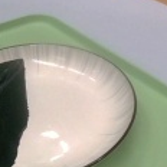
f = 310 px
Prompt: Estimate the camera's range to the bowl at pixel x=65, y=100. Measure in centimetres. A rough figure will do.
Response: 33 cm

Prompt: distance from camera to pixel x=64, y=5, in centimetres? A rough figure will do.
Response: 53 cm

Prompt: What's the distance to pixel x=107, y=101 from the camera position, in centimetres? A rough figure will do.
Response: 31 cm

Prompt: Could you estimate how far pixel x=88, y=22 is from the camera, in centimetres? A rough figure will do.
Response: 49 cm

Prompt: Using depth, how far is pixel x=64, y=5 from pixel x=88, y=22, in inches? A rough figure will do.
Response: 3 in

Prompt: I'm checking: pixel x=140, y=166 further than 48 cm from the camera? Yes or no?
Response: no

